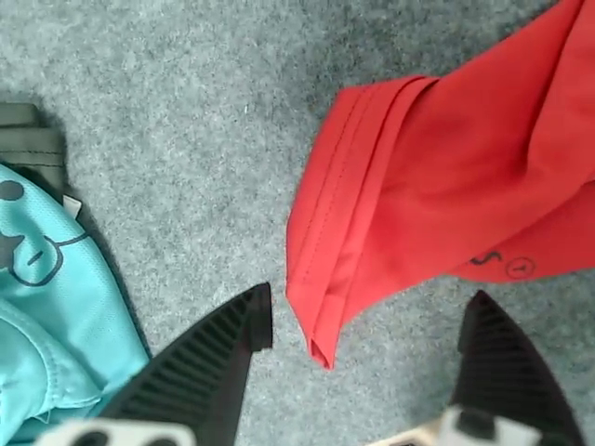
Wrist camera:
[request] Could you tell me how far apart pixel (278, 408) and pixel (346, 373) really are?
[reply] They're about 4.4 cm apart.
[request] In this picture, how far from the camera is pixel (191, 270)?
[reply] It's roughly 22.1 cm from the lens.
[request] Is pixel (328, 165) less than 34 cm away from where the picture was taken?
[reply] Yep.
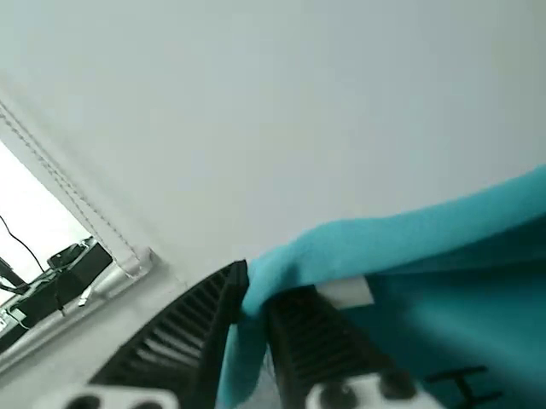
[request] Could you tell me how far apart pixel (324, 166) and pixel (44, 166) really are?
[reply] They're about 40.4 cm apart.
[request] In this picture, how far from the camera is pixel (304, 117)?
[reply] It's roughly 53.8 cm from the lens.
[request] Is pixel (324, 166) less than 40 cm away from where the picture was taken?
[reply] Nope.
